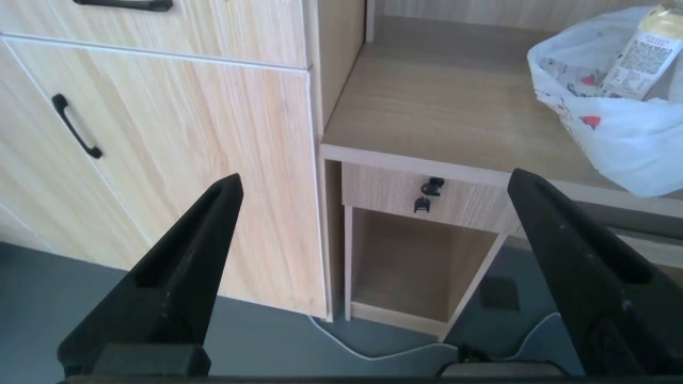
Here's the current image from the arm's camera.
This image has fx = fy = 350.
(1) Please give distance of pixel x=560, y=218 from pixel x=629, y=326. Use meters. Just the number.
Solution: 0.036
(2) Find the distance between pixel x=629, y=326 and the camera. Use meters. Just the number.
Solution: 0.075
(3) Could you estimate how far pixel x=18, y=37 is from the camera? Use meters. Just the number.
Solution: 0.477
